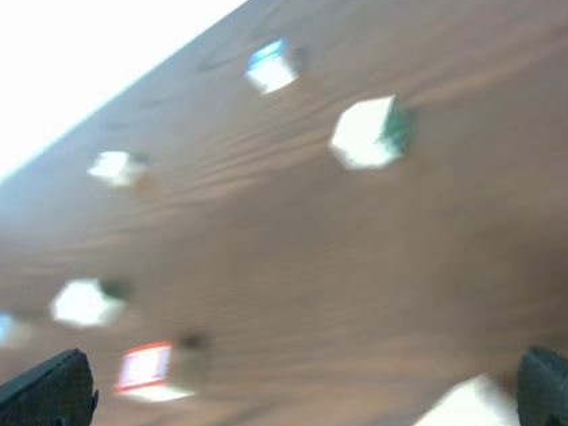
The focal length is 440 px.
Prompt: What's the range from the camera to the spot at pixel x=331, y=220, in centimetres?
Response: Estimated at 29.3 centimetres.

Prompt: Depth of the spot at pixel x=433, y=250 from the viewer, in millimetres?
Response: 237 millimetres.

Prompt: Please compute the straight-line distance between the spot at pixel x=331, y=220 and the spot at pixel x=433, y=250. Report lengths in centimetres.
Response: It comes to 7.7 centimetres.

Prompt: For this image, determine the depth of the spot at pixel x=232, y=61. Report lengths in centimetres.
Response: 51.2 centimetres.

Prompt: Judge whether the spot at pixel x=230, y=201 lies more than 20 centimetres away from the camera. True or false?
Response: True.

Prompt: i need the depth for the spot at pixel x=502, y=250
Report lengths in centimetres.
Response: The depth is 21.5 centimetres.

